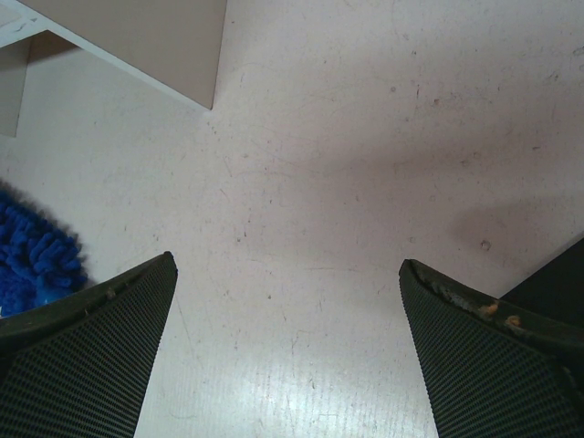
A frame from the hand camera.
Q: Less than 270 millimetres between the lens and point <407, 113>? Reply YES or NO.
A: YES
Q: camera to point <256, 197> distance pls
I need it in mm. Tell me briefly.
A: It's roughly 242 millimetres from the lens.
Q: In terms of distance from the camera, does point <118, 64> exceed point <74, 164>? Reply YES or NO.
A: NO
Q: What's the camera depth reading for point <45, 116> (mm)? Tell me briefly.
A: 404 millimetres.
Q: What's the distance from my viewpoint to point <485, 151> (mm)? Tell me briefly.
A: That's 175 millimetres.
Q: How far would I have to move to get from point <45, 116> to point <118, 64> in a straight line (mm)? Tell me briefly.
A: Approximately 264 millimetres.
Q: How far away does point <159, 229> sit from the point where this was shot (mm)? Tell me briefly.
A: It's roughly 286 millimetres from the lens.
Q: What distance separates point <159, 229> from point <256, 197> (mm)? Tell me briefly.
A: Roughly 96 millimetres.
